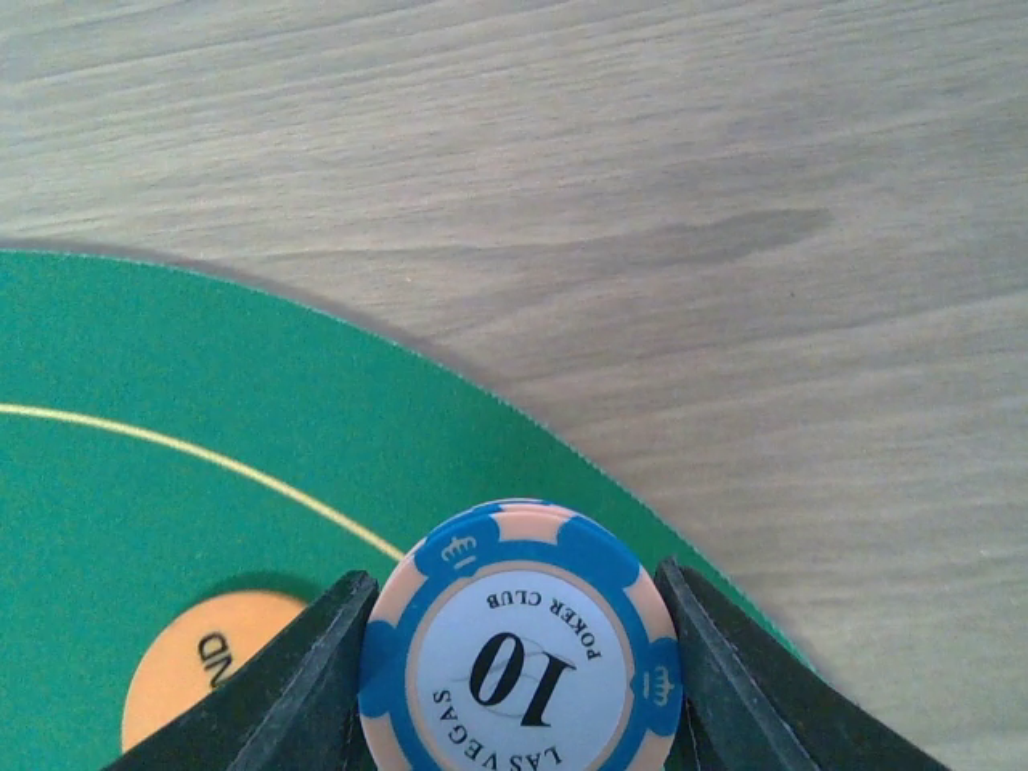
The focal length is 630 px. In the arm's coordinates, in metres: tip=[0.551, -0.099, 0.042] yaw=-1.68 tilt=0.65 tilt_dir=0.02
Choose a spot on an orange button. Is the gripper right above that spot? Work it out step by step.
Orange button: pixel (222, 630)
Going straight down, the gripper lands at: (519, 604)
Error right in the picture ~ -0.060 m
Error up in the picture ~ -0.009 m
Picture right, in the arm's axes = (cos(yaw), sin(yaw)) = (cos(-1.68), sin(-1.68)) = (-0.109, -0.994)
Picture up, in the arm's axes = (-sin(yaw), cos(yaw)) = (0.994, -0.109)
Move = error right * picture right + error up * picture up = -0.060 * (-0.109, -0.994) + (-0.009) * (0.994, -0.109) = (-0.002, 0.061) m
Goal = tip + move = (0.551, -0.099) + (-0.002, 0.061) = (0.549, -0.038) m
Distance to move = sqrt((-0.002)**2 + 0.061**2) = 0.061 m
Lined up (within 0.02 m)? 0.061 >= 0.02, so no
